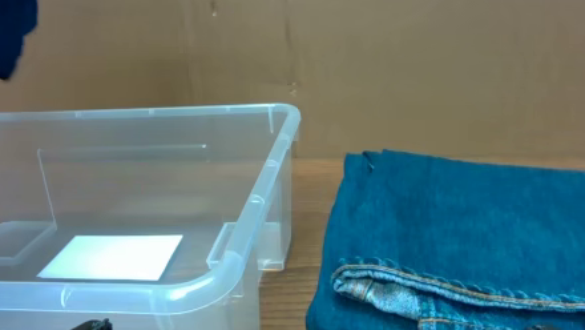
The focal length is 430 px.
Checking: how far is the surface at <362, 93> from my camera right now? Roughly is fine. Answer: 0.60 meters from the camera.
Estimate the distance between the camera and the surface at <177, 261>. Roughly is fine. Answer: Its depth is about 0.42 meters.
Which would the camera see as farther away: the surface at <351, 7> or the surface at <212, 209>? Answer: The surface at <351, 7> is farther.
